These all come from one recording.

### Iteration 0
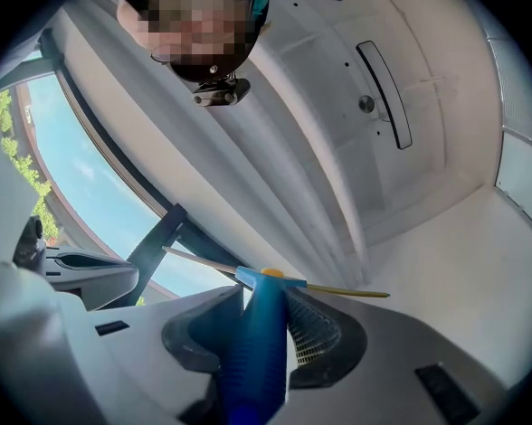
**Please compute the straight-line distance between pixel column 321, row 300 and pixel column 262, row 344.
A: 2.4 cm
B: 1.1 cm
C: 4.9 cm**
C

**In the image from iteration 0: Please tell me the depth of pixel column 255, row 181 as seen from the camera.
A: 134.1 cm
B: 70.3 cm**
B


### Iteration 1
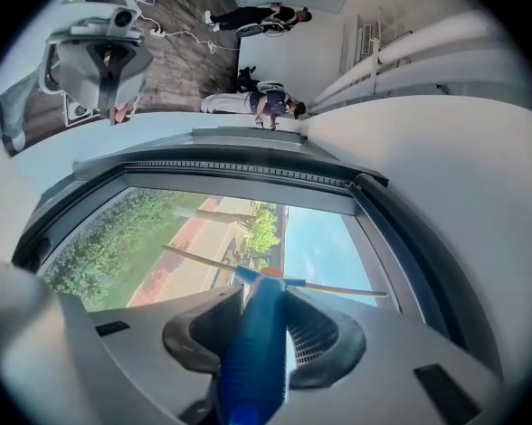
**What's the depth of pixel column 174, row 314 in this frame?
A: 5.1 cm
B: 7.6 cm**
A

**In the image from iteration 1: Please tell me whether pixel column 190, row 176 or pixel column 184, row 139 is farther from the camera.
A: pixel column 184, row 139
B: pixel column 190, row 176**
A

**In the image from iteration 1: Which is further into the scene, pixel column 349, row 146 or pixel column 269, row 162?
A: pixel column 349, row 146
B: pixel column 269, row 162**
A

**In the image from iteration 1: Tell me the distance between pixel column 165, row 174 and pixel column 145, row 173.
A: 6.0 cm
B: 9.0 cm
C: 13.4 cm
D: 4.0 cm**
B

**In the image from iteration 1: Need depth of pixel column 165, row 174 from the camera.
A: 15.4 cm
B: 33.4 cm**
B

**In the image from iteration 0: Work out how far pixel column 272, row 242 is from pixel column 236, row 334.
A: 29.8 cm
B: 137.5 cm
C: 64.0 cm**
C

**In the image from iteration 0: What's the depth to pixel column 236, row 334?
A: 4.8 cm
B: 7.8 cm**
B

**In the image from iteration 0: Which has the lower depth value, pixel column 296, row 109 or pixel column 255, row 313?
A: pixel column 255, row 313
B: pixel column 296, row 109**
A

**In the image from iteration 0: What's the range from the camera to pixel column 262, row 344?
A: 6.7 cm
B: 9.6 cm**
A

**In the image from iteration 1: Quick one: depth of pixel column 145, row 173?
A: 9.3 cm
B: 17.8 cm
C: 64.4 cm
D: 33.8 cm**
D

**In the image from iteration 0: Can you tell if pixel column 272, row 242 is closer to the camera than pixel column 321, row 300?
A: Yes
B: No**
B

